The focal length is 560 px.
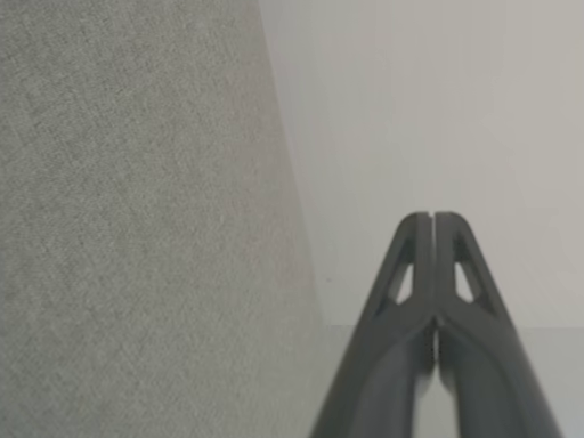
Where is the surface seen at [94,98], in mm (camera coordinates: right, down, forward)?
(-69, -44, 220)

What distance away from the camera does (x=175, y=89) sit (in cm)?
26.9

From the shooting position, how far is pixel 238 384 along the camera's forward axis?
344 mm

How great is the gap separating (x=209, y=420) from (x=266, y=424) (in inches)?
3.13

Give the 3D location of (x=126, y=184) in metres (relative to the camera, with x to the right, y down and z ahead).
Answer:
(-0.062, -0.015, 0.240)

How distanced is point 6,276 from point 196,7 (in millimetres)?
159

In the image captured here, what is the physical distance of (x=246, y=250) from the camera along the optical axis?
1.150ft

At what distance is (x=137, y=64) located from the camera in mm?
242

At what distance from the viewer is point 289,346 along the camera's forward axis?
1.400 ft

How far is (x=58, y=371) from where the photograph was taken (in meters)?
0.217

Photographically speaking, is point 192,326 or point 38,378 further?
point 192,326

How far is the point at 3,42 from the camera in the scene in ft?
0.600

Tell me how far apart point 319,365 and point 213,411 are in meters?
0.220

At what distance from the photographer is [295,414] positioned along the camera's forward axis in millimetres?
452

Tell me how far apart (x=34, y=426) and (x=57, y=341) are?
25 millimetres

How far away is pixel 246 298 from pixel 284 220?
0.088 metres

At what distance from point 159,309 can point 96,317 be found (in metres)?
0.039

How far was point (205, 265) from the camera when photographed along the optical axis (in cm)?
30.1

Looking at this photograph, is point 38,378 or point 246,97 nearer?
point 38,378

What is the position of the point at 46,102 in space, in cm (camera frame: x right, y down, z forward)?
(-7.6, -3.8, 20.0)
